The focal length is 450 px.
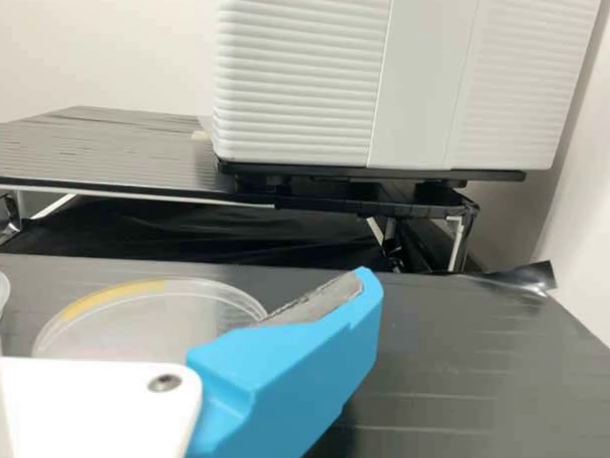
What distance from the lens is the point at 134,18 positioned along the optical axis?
1.103 m

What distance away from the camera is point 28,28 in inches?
43.57

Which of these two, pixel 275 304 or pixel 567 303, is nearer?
pixel 275 304

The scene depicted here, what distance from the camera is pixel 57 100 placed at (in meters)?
1.166

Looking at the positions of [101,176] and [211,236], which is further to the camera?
[211,236]

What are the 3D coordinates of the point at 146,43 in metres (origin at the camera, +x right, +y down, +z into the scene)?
(-0.396, -0.462, 1.123)

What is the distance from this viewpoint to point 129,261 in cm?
26.6

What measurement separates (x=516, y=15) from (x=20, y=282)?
0.385m

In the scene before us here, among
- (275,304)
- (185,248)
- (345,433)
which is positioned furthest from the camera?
(185,248)

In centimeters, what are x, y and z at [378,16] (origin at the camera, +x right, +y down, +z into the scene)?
(5.4, -15.8, 33.4)

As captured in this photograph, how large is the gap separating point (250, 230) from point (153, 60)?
602 mm

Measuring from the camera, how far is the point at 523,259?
0.490 meters

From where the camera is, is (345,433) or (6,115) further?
(6,115)

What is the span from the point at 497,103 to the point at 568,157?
102mm

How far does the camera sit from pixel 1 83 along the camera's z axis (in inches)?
45.17

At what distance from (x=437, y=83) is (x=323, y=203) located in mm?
146

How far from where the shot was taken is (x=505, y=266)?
0.521 m

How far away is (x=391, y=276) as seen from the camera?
0.267 metres

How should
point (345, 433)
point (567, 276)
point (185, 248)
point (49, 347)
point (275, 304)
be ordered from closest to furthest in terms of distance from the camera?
point (345, 433), point (49, 347), point (275, 304), point (567, 276), point (185, 248)

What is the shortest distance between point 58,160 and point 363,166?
346 mm

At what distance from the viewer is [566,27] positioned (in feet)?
1.192

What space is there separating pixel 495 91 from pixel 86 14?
3.550ft

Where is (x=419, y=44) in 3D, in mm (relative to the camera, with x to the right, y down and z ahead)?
(88, -142, 346)
